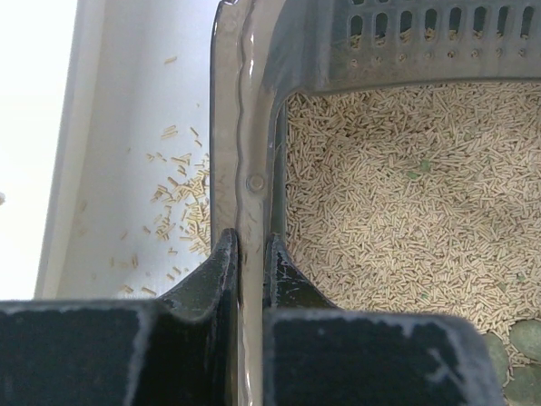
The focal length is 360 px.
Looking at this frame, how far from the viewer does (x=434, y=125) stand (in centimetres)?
20.6

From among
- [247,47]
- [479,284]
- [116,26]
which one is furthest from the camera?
[479,284]

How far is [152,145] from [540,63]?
0.236m

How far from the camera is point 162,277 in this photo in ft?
0.727

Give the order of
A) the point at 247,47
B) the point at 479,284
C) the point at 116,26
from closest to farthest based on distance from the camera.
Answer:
the point at 247,47
the point at 116,26
the point at 479,284

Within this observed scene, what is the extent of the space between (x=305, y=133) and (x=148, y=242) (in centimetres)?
11.6

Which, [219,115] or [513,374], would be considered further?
[513,374]

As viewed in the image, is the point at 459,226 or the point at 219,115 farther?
the point at 459,226

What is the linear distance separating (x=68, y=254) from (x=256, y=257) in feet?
0.461

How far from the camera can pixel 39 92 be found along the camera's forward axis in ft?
0.656

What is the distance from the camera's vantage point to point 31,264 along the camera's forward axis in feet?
0.693

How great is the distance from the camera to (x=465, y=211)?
21.8cm

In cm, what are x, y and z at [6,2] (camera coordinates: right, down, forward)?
(-14.4, -11.0, 19.3)

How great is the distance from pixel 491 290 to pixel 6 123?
30.8 cm

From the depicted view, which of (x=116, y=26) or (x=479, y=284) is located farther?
(x=479, y=284)

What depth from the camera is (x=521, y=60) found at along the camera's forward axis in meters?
0.207

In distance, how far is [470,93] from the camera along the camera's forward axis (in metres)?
0.207

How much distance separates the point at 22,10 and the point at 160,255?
0.514 feet

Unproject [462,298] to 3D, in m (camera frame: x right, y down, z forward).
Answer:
(0.121, 0.060, 0.222)

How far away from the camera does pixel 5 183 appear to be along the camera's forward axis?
20.5 cm

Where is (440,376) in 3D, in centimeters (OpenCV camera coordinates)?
(1.6, 1.6, 3.3)

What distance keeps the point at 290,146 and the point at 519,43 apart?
0.483 feet

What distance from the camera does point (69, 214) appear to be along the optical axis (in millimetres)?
211
